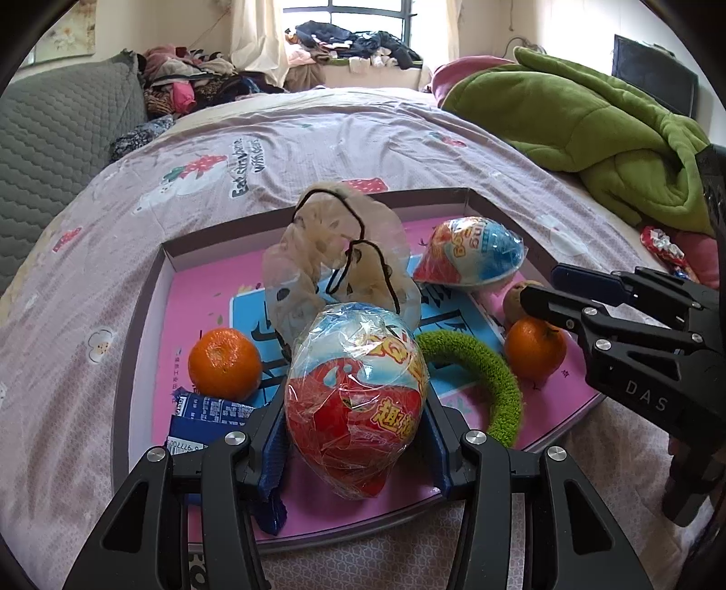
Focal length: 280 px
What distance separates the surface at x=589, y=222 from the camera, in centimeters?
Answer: 28.0 centimeters
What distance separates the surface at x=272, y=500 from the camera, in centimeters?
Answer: 9.3 centimeters
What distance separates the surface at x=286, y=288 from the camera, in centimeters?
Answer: 14.5 centimeters
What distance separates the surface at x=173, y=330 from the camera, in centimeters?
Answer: 17.1 centimeters
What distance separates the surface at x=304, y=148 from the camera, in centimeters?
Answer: 39.0 centimeters
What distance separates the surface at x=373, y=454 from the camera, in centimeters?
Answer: 7.6 centimeters
